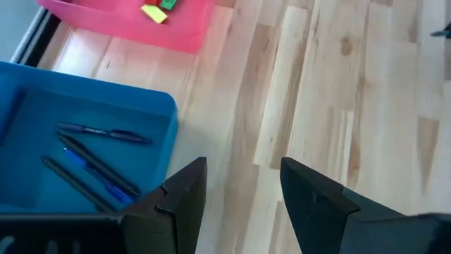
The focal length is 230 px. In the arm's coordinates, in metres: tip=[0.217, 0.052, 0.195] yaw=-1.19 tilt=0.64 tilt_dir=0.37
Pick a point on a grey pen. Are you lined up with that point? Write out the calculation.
Grey pen: at (122, 135)
Going straight down, the gripper lands at: (234, 187)
Error right in the image ≈ -0.159 m
Error up in the image ≈ 0.072 m
Image right, in the arm's axes = (cos(yaw), sin(yaw)) = (cos(-1.19), sin(-1.19)) = (0.372, -0.928)
Image up, in the arm's axes = (-sin(yaw), cos(yaw)) = (0.928, 0.372)
Move = error right × image right + error up × image up = -0.159 × (0.372, -0.928) + 0.072 × (0.928, 0.372) = (0.008, 0.174) m
New position = tip + move = (0.217, 0.052) + (0.008, 0.174) = (0.225, 0.226) m
Length of the move = √(0.008² + 0.174²) = 0.174 m
Lined up (within 0.02 m)? 0.174 ≥ 0.02, so no
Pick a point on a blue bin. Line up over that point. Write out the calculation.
Blue bin: at (47, 98)
Going straight down, the gripper lands at: (234, 187)
Error right in the image ≈ -0.280 m
Error up in the image ≈ 0.129 m
Image right, in the arm's axes = (cos(yaw), sin(yaw)) = (cos(-1.19), sin(-1.19)) = (0.372, -0.928)
Image up, in the arm's axes = (-sin(yaw), cos(yaw)) = (0.928, 0.372)
Move = error right × image right + error up × image up = -0.280 × (0.372, -0.928) + 0.129 × (0.928, 0.372) = (0.016, 0.308) m
New position = tip + move = (0.217, 0.052) + (0.016, 0.308) = (0.233, 0.360) m
Length of the move = √(0.016² + 0.308²) = 0.308 m
Lined up to begin with (within 0.02 m)? 0.308 ≥ 0.02, so no
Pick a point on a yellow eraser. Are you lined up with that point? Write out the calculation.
Yellow eraser: at (151, 11)
Going straight down, the gripper lands at: (234, 187)
Error right in the image ≈ -0.137 m
Error up in the image ≈ 0.285 m
Image right, in the arm's axes = (cos(yaw), sin(yaw)) = (cos(-1.19), sin(-1.19)) = (0.372, -0.928)
Image up, in the arm's axes = (-sin(yaw), cos(yaw)) = (0.928, 0.372)
Move = error right × image right + error up × image up = -0.137 × (0.372, -0.928) + 0.285 × (0.928, 0.372) = (0.214, 0.233) m
New position = tip + move = (0.217, 0.052) + (0.214, 0.233) = (0.431, 0.285) m
Length of the move = √(0.214² + 0.233²) = 0.316 m
Lined up (within 0.02 m)? 0.316 ≥ 0.02, so no
